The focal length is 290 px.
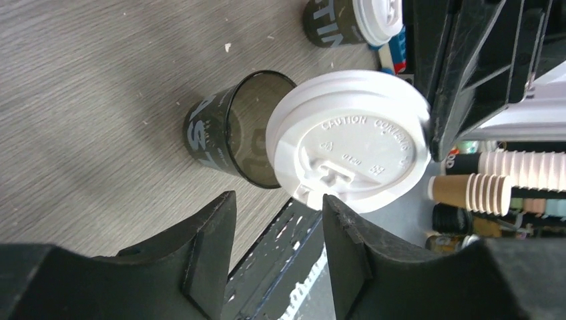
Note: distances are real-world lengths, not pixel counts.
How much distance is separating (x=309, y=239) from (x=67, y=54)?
0.328 m

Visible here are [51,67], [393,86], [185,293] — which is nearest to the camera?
[185,293]

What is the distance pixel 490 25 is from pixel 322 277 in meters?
0.376

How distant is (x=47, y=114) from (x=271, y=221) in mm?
237

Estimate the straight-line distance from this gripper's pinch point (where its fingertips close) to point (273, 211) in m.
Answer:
0.206

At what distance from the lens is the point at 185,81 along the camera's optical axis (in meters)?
0.263

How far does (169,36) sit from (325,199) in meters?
0.210

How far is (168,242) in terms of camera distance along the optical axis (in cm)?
7.9

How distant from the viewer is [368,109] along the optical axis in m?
0.122

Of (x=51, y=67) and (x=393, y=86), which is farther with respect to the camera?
(x=51, y=67)

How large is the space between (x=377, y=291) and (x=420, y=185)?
2.327 ft

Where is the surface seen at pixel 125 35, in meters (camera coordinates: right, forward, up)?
(-0.124, 0.225, 0.100)

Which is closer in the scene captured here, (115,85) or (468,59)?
(468,59)

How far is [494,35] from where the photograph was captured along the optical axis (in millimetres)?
156

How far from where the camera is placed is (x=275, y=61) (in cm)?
34.2

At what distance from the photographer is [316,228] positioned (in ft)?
1.340

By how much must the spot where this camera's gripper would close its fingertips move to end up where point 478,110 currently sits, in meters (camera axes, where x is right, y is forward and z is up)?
(0.116, 0.016, 0.048)

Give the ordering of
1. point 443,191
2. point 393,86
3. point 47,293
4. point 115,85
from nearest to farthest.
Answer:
point 47,293, point 393,86, point 115,85, point 443,191

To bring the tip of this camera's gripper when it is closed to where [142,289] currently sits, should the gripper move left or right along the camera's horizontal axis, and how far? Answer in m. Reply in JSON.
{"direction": "left", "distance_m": 0.023}

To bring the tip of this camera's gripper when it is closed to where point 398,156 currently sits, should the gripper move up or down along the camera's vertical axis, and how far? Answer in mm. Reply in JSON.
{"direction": "up", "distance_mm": 20}

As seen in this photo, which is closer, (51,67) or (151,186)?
(51,67)

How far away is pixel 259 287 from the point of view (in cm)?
33.8

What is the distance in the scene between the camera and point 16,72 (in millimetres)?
181

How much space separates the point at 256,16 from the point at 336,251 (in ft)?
0.962

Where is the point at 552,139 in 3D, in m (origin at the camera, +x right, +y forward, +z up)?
(0.569, 0.603, 0.048)

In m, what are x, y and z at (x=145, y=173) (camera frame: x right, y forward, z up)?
(-0.115, 0.241, -0.010)

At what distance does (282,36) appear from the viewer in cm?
34.9
